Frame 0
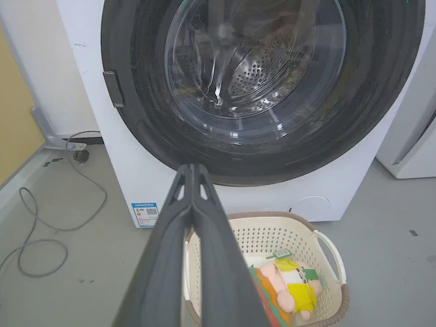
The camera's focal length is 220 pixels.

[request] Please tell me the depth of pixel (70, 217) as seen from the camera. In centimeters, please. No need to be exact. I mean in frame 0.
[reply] 73
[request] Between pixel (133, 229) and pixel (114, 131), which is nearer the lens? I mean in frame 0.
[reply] pixel (114, 131)
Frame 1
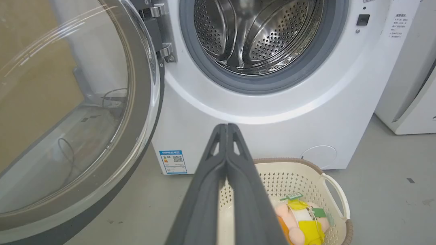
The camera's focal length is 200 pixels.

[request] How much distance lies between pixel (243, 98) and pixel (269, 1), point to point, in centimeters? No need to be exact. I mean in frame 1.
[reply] 42
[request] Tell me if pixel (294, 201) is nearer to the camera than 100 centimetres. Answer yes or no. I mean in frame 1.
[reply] Yes.
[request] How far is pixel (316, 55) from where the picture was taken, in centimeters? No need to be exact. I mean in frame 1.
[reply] 42
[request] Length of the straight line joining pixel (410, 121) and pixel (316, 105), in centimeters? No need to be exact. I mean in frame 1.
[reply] 55
